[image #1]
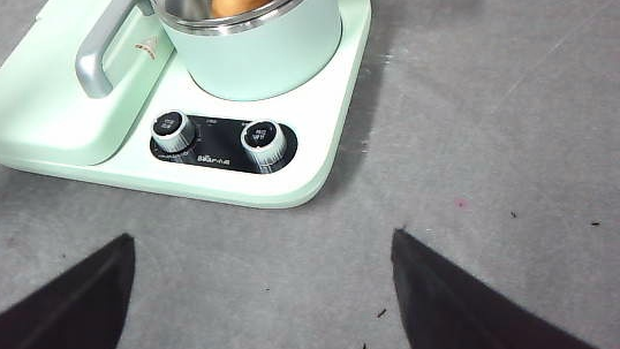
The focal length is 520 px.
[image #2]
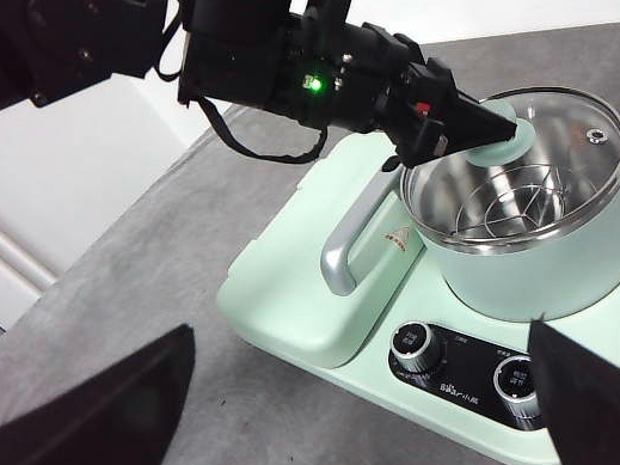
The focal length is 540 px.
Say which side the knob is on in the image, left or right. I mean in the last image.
right
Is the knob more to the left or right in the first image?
left
